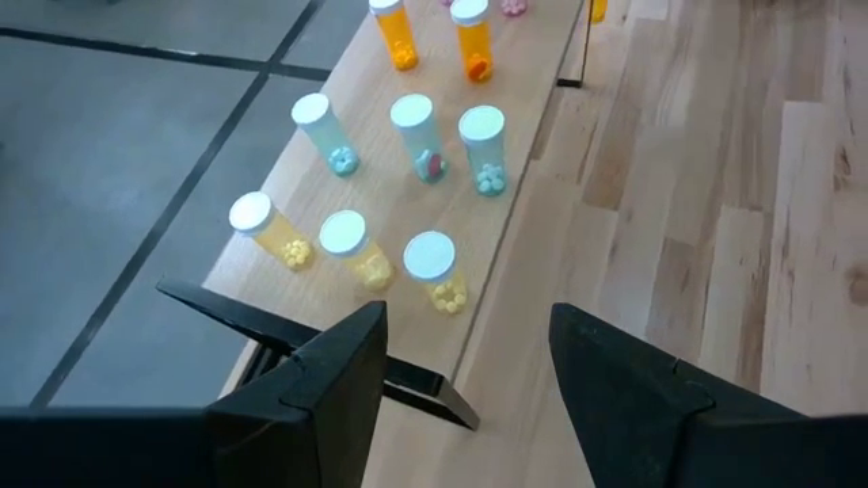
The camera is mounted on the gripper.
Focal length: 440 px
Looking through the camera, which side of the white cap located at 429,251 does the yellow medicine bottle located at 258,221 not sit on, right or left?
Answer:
Right
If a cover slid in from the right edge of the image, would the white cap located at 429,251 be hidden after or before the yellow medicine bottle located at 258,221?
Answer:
Before
